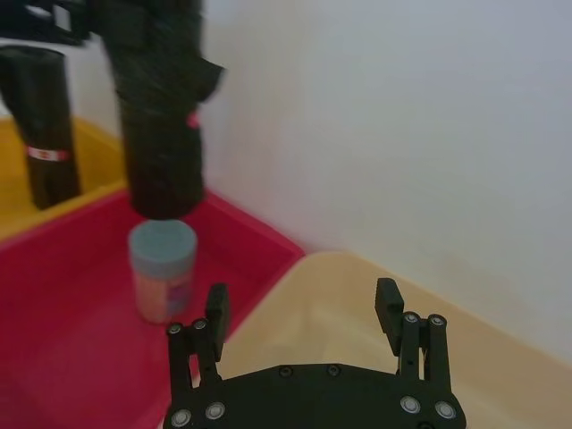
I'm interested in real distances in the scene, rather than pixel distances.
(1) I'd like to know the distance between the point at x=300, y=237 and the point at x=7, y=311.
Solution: About 24.5 centimeters.
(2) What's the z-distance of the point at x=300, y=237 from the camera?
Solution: About 34.1 centimeters.
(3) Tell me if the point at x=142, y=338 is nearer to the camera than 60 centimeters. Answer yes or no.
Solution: Yes.
